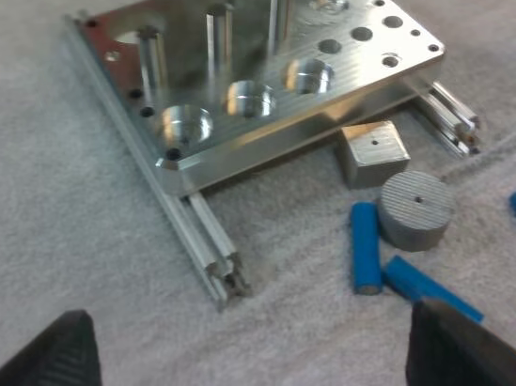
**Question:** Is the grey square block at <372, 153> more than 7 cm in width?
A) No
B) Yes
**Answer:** A

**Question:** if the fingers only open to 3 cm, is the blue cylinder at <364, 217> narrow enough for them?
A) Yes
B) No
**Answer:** A

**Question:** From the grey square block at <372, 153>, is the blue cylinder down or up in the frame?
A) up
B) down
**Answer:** B

